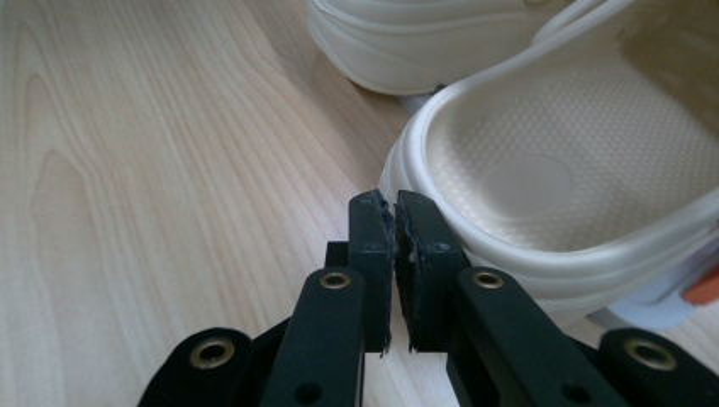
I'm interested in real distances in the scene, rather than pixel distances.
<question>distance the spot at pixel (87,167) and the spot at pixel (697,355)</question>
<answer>~27 centimeters.</answer>
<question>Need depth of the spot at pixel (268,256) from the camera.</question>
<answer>~16 centimeters.</answer>
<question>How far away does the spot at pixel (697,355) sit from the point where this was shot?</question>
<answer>~14 centimeters.</answer>
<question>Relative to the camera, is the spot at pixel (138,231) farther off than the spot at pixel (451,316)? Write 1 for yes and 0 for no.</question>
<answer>1</answer>
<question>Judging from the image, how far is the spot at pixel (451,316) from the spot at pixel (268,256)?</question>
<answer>~10 centimeters.</answer>
